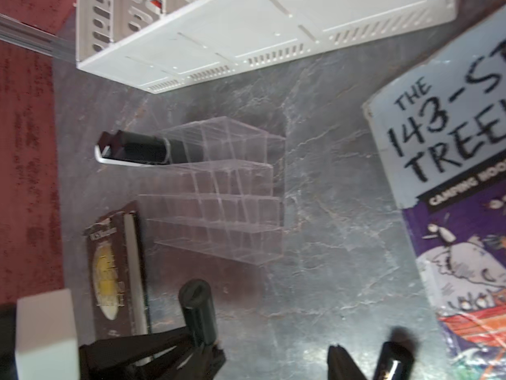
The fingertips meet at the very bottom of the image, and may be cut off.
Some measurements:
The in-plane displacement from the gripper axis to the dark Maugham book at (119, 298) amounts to 20.8 cm to the left and 19.3 cm down.
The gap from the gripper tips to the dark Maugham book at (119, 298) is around 36.4 cm.
